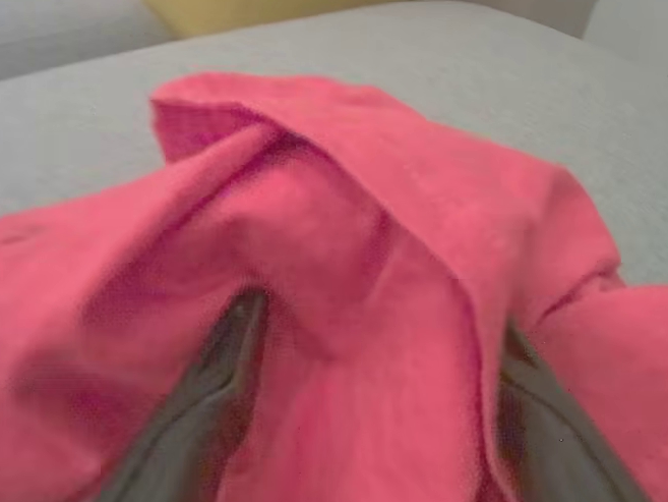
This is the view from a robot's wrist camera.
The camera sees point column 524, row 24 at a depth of 543 mm.
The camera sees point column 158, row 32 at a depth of 567 mm.
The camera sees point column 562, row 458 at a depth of 66 mm.
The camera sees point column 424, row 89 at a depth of 358 mm.
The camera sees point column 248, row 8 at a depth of 533 mm.
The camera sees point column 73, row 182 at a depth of 227 mm.
